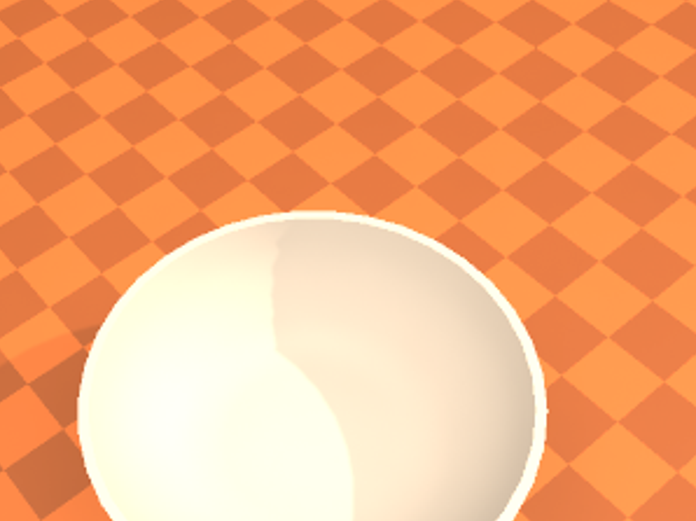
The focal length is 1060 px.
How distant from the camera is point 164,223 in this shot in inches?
14.94

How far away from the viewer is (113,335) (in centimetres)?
31.0

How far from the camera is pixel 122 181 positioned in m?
0.392

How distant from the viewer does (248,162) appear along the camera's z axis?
39.8 cm

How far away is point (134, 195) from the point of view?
15.27 inches
